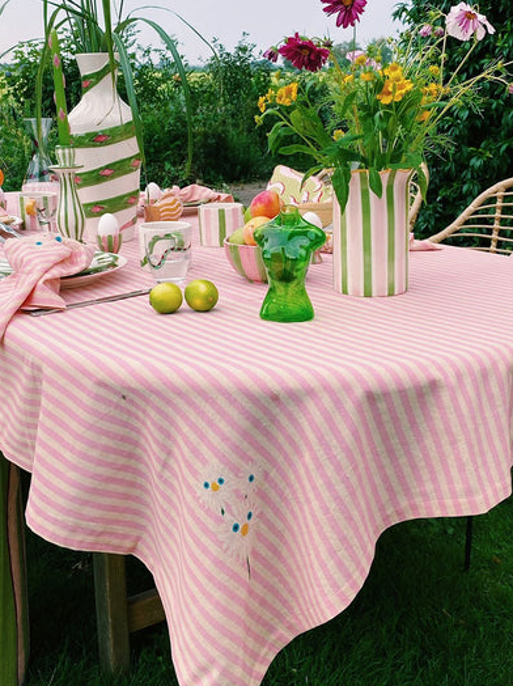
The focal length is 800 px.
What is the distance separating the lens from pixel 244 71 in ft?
24.4

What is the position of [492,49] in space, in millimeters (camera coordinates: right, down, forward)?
(1286, -1599, 4300)

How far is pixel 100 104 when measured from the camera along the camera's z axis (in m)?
2.01

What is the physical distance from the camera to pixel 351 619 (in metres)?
2.01

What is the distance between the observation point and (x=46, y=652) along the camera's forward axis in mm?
1867

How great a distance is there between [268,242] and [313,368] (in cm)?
32

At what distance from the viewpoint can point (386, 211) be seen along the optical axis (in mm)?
1501

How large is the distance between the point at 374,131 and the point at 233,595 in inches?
31.8

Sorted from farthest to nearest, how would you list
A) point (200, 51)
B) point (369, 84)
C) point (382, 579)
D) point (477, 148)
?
point (200, 51) → point (477, 148) → point (382, 579) → point (369, 84)

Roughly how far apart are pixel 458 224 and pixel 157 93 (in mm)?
4919

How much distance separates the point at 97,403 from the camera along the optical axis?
1.20 m

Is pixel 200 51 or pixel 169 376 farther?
pixel 200 51

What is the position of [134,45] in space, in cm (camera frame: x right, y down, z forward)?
(-106, -259, 678)

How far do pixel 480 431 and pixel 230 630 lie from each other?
0.46 meters

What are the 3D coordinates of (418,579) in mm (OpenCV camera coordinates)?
(432, 631, 2191)

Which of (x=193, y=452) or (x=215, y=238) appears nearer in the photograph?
(x=193, y=452)

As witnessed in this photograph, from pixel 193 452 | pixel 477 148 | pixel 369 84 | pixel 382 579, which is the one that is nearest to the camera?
pixel 193 452

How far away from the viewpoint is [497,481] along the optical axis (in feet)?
3.89

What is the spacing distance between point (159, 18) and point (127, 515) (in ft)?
4.08

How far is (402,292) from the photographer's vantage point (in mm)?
1582

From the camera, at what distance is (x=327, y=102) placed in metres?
1.52

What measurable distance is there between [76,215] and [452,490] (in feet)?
3.85

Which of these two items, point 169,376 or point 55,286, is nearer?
point 169,376
